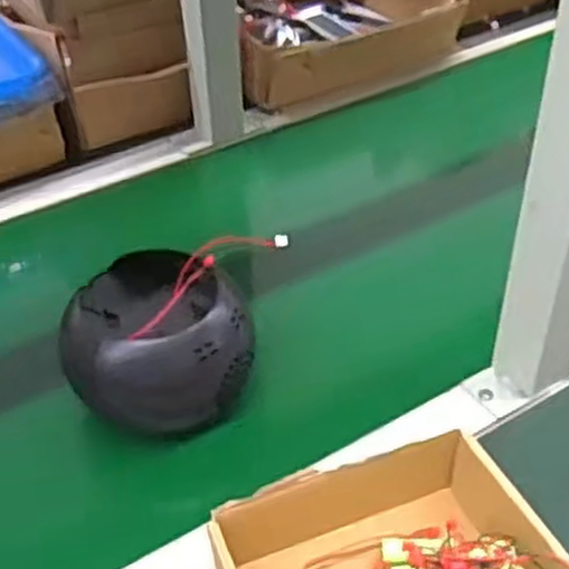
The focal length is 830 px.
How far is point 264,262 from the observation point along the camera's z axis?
1012 mm

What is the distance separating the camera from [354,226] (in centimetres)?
107.0

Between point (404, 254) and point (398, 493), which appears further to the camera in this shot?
point (404, 254)

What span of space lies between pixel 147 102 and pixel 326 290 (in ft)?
1.097

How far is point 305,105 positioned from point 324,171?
118mm

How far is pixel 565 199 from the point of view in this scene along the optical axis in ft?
1.590

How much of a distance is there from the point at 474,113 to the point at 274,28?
287 mm

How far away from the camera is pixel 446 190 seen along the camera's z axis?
110.2 centimetres

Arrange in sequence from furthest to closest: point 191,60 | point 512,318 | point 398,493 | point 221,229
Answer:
point 221,229 > point 191,60 > point 512,318 > point 398,493

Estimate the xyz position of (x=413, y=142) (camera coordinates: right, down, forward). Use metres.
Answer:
(0.164, -0.182, 1.080)

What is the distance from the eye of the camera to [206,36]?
805mm

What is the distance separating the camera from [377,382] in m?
1.083

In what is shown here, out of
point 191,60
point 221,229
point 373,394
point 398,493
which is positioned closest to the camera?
point 398,493

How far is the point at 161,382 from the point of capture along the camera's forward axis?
0.524m

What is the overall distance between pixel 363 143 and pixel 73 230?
15.43 inches

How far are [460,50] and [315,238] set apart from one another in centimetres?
29.5

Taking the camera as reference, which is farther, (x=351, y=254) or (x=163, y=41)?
(x=351, y=254)

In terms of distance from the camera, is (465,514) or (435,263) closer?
(465,514)

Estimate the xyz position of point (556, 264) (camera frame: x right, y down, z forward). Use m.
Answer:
(0.167, -0.012, 0.515)

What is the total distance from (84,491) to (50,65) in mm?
433

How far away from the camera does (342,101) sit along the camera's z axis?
3.216ft

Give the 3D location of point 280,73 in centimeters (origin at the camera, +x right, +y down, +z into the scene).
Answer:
(-0.6, -23.0, 91.6)

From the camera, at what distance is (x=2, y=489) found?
2.592 feet
